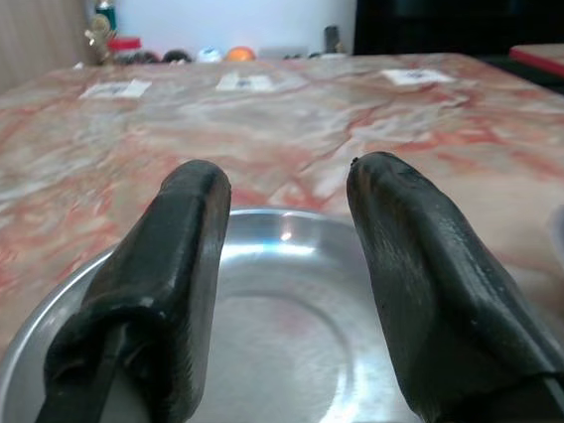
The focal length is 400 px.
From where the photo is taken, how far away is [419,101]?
22.47 inches

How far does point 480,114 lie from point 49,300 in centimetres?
51.6

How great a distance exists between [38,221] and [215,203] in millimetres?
278

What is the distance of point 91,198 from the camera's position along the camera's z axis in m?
0.333

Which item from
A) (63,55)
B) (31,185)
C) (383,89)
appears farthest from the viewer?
(63,55)

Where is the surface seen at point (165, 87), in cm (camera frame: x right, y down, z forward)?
(-20.6, -21.8, 70.2)

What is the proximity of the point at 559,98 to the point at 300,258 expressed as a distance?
1.828 ft

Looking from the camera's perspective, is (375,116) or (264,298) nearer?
(264,298)

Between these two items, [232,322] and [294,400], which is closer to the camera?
[294,400]

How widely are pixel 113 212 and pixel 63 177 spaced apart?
0.099m

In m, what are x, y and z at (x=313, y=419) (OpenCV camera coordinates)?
(0.012, 0.082, 0.157)

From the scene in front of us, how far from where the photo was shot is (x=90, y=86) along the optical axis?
72.2 cm

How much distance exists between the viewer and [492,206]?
12.07 inches

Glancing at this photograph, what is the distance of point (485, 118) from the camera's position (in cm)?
50.0

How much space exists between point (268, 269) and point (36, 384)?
12.4 cm

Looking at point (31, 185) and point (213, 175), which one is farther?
point (31, 185)

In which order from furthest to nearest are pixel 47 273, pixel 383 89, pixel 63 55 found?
1. pixel 63 55
2. pixel 383 89
3. pixel 47 273

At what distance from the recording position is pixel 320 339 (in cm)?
19.2

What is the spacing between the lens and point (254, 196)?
32.8 centimetres

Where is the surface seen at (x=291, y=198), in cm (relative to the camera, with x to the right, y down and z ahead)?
(0.7, -1.1, 32.4)

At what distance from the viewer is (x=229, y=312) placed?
0.207m

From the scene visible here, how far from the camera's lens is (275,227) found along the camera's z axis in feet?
0.800

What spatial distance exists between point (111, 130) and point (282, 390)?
0.423 m
